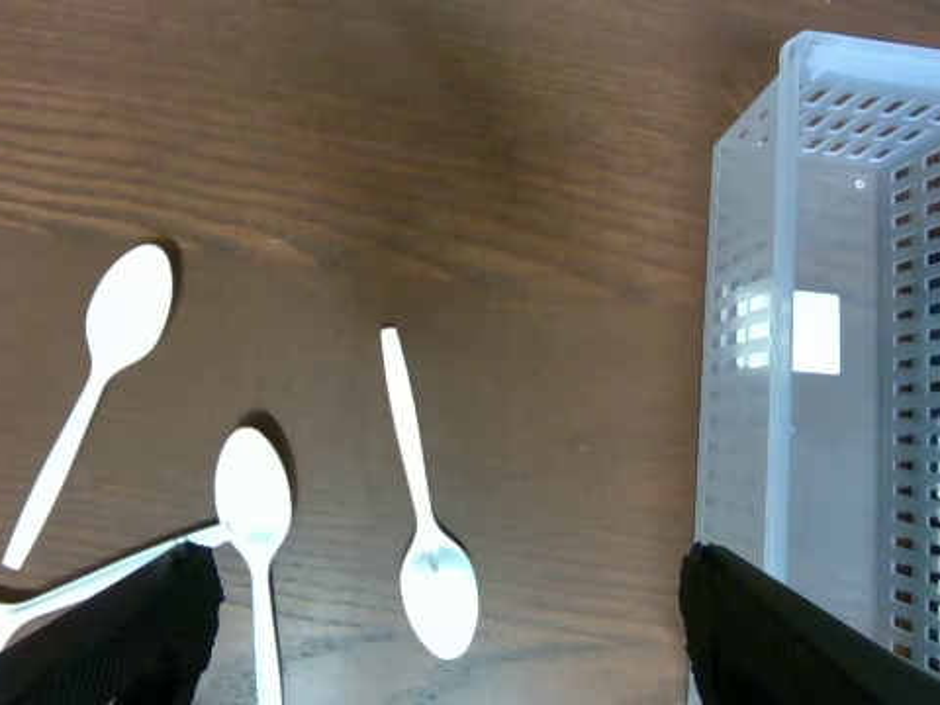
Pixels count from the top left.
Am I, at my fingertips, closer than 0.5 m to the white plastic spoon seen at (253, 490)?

Yes

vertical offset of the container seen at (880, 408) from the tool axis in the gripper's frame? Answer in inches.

4.3 down

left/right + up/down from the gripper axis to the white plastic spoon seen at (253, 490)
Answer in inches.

3.6 left; 4.9 down

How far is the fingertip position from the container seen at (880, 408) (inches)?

13.9

